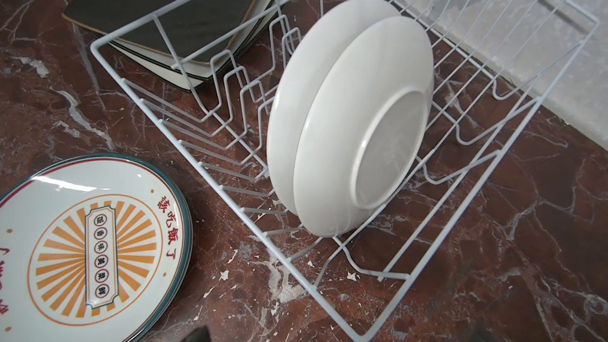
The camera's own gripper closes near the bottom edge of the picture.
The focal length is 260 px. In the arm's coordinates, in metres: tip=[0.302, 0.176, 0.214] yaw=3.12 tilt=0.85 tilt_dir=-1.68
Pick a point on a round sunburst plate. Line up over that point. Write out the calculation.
Round sunburst plate: pixel (75, 258)
Where the gripper would land: (314, 316)
Gap right in the picture ≈ -0.247 m
Gap up in the picture ≈ 0.054 m
Picture right, in the arm's axes = (cos(yaw), sin(yaw)) = (cos(3.12), sin(3.12)) = (-1.000, 0.022)
Picture up, in the arm's axes = (-sin(yaw), cos(yaw)) = (-0.022, -1.000)
Move = gap right * picture right + gap up * picture up = -0.247 * (-1.000, 0.022) + 0.054 * (-0.022, -1.000) = (0.246, -0.059) m
Target = tip + move = (0.302, 0.176) + (0.246, -0.059) = (0.548, 0.117) m
Length of the move = sqrt(0.246^2 + (-0.059)^2) = 0.253 m
Lined up to begin with (within 0.02 m)? 0.253 >= 0.02, so no
